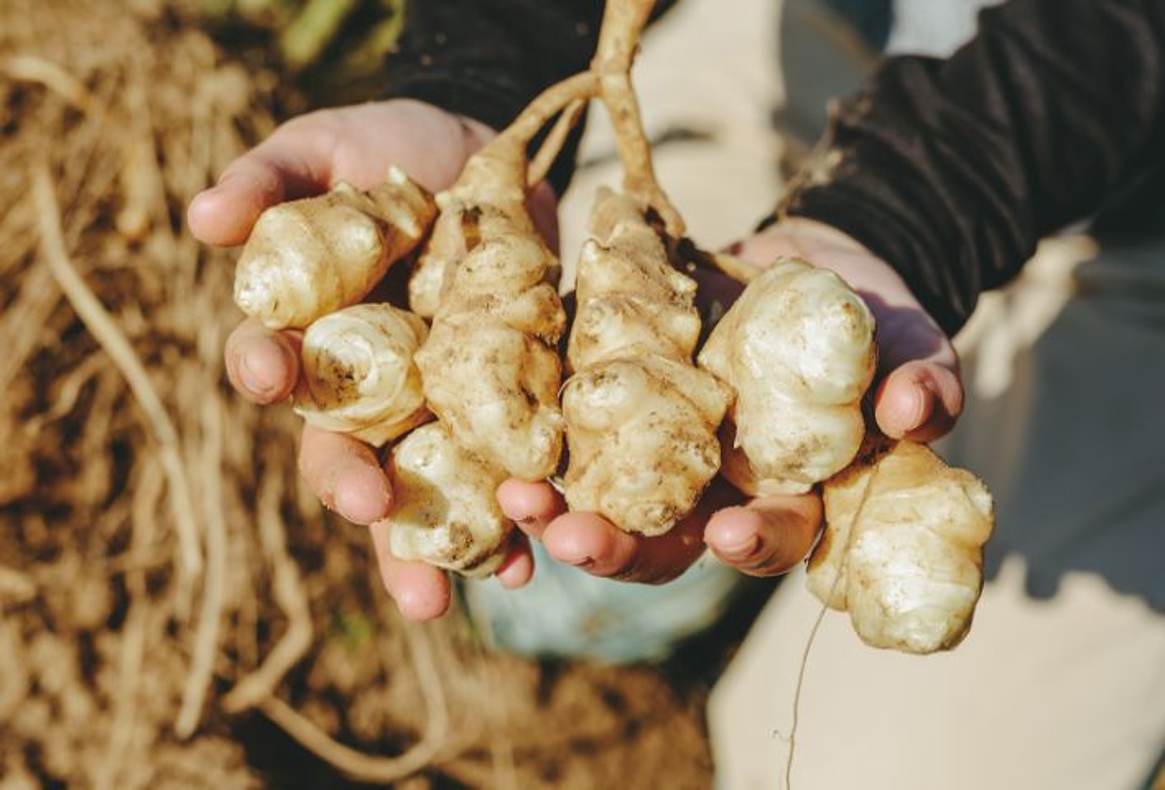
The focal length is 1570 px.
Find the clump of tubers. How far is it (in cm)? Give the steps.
Position in the image: (635, 381)
Edge pixels: (622, 196), (649, 532)
Size in the image = sqrt((649 - 622)^2 + (532 - 196)^2) = 337 px
Physical size: about 9.6 cm
Distance = focal length * physical size / size in the image = 1570 * 9.6 / 337 = 44.7 cm
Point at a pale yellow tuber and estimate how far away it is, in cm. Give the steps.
Position in the image: (497, 308)
Edge pixels: (494, 466), (530, 104)
Size in the image = sqrt((530 - 494)^2 + (466 - 104)^2) = 364 px
Physical size: about 10.7 cm
Distance = focal length * physical size / size in the image = 1570 * 10.7 / 364 = 46.2 cm
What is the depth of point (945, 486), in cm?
44.6
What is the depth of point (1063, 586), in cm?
63.9
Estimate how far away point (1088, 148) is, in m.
0.594
